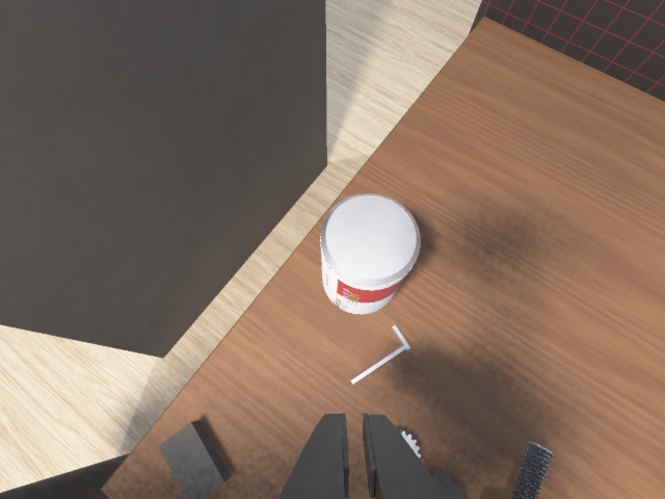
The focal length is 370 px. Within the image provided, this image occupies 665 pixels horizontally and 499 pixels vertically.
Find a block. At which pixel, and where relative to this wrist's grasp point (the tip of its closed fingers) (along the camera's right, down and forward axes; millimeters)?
[194, 461], offset (-119, 88, 128)

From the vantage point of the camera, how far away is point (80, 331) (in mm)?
621

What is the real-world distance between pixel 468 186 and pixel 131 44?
1.331ft

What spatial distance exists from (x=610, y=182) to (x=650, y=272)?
10.6 cm

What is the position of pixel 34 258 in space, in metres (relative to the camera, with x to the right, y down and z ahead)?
(-0.372, 0.011, 0.468)

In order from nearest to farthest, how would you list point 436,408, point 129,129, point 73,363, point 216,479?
point 216,479, point 436,408, point 129,129, point 73,363

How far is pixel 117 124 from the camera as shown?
0.459 meters

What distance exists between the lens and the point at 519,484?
29.0 centimetres

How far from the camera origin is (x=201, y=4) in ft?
1.515

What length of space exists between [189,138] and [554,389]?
57.0 cm

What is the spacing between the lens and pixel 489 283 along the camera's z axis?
37.4 cm

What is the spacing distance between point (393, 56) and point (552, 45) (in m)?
0.945

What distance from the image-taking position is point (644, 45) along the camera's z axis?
16.77 inches

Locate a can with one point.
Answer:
(367, 252)

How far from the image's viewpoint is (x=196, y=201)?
2.260 feet

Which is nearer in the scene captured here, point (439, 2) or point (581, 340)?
point (581, 340)

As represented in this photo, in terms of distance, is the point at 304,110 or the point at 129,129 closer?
the point at 129,129

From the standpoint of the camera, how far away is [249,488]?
12.18 inches

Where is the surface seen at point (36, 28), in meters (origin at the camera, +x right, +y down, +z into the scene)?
(-0.264, -0.198, 0.335)

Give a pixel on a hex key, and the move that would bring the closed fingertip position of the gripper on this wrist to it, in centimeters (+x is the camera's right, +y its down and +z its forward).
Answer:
(384, 359), offset (3.8, 2.0, 17.2)
